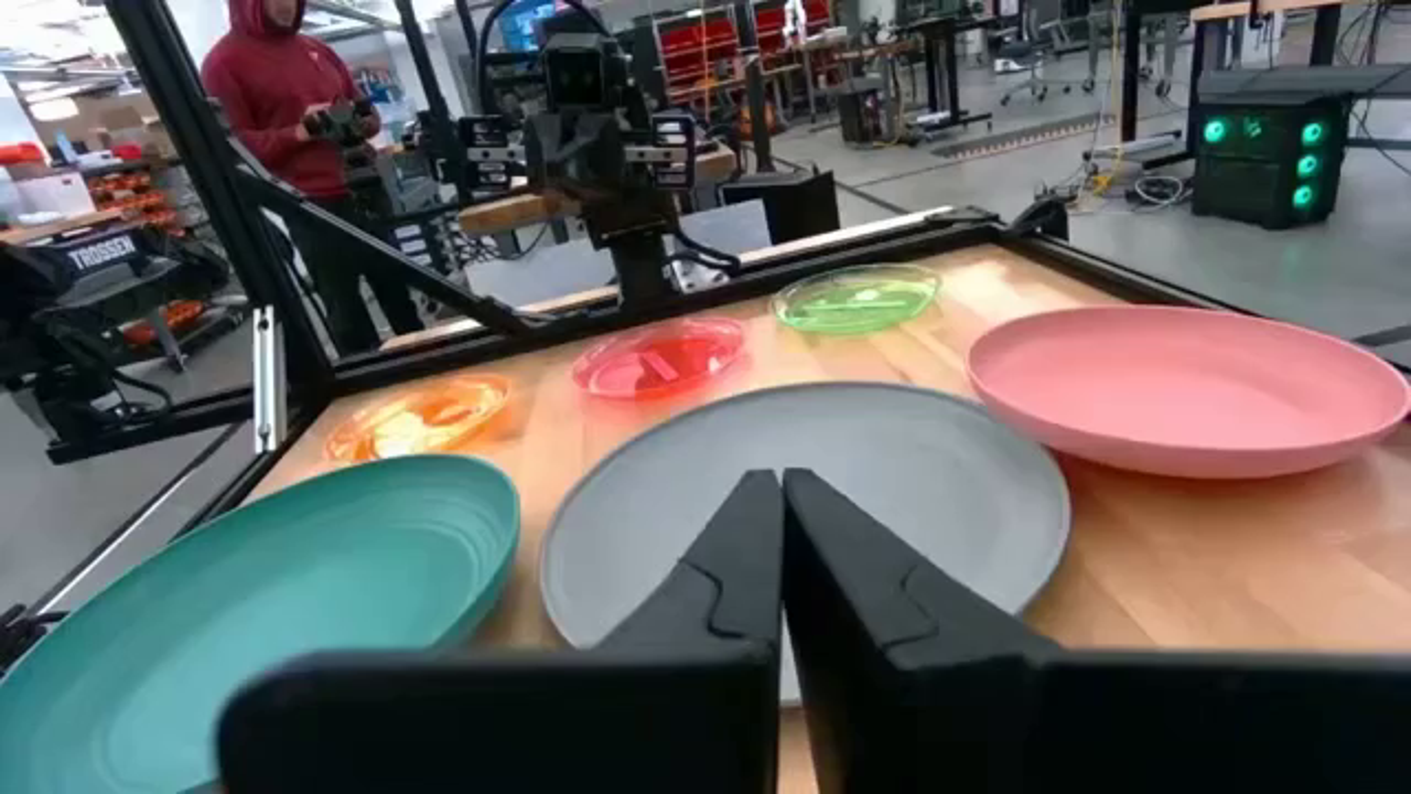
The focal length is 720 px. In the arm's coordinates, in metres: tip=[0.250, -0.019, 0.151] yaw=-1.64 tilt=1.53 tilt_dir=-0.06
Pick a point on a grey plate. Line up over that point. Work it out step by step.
Grey plate: pixel (882, 468)
Spot straight below the gripper: below the image
Offset right in the image ≈ 0.059 m
Offset up in the image ≈ 0.267 m
Image right, in the arm's axes = (cos(yaw), sin(yaw)) = (cos(-1.64), sin(-1.64)) = (-0.069, -0.998)
Image up, in the arm's axes = (-sin(yaw), cos(yaw)) = (0.998, -0.069)
Move = offset right × image right + offset up × image up = 0.059 × (-0.069, -0.998) + 0.267 × (0.998, -0.069) = (0.262, -0.077) m
New position = tip + move = (0.250, -0.019) + (0.262, -0.077) = (0.512, -0.096) m
Distance to move = √(0.262² + (-0.077)²) = 0.273 m
Lined up before moving (within 0.02 m)? 0.273 ≥ 0.02, so no
